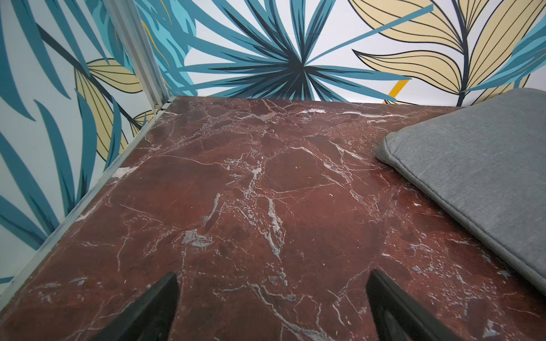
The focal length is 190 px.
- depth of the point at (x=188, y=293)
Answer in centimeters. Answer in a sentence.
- Seen from the camera, the point at (x=188, y=293) lies at a depth of 16.7 cm.
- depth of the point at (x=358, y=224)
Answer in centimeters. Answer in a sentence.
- Seen from the camera, the point at (x=358, y=224) lies at a depth of 21.1 cm.
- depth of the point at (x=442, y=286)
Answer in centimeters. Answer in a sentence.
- Seen from the camera, the point at (x=442, y=286) lies at a depth of 17.1 cm.
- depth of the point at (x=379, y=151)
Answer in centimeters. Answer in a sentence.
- Seen from the camera, the point at (x=379, y=151) lies at a depth of 26.8 cm.
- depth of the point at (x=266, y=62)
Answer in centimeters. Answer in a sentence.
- Seen from the camera, the point at (x=266, y=62) lies at a depth of 38.5 cm.
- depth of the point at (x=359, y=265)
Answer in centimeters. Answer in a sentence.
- Seen from the camera, the point at (x=359, y=265) lies at a depth of 18.3 cm.
